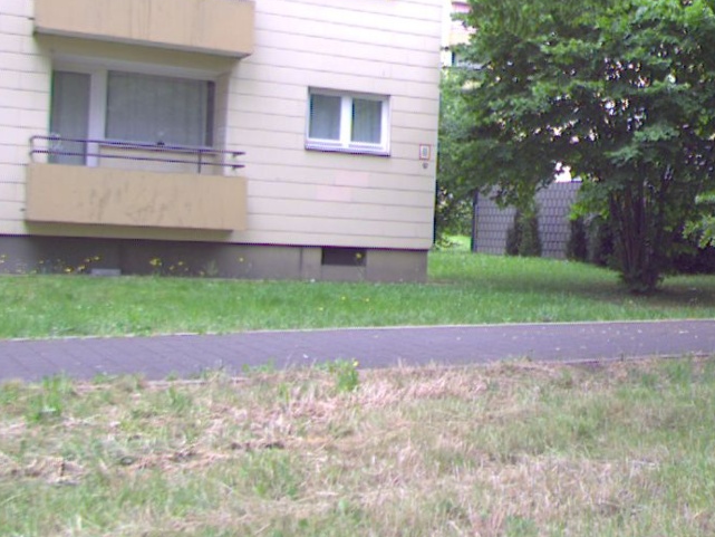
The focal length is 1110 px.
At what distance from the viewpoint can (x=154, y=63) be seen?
1819cm

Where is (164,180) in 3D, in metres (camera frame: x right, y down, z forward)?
(-2.78, -1.26, 17.20)

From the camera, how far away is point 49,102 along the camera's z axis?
18362 mm

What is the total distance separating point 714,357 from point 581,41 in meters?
7.14

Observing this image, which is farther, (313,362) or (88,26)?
(88,26)

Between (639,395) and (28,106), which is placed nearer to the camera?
(639,395)

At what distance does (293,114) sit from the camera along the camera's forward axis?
18.5 m

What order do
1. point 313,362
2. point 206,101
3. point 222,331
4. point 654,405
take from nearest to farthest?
point 654,405, point 313,362, point 222,331, point 206,101

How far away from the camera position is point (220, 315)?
1198 centimetres

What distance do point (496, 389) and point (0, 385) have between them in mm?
3158

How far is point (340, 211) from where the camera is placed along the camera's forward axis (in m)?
18.9

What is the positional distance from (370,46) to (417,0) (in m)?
1.19

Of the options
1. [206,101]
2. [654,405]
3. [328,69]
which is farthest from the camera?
[206,101]

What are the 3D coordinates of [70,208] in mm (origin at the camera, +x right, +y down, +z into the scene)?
(-3993, -837, 16834)

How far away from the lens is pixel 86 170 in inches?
665

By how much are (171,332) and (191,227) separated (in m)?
7.55

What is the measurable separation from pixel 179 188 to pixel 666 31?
24.8 feet

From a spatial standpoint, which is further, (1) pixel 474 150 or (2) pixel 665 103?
(1) pixel 474 150

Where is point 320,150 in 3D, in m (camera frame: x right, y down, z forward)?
(-0.55, -1.88, 18.71)

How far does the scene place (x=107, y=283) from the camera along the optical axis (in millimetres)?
15573

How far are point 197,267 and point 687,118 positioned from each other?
319 inches

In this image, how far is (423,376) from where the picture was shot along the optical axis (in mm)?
8416

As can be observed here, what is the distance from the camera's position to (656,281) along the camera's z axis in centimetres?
1846
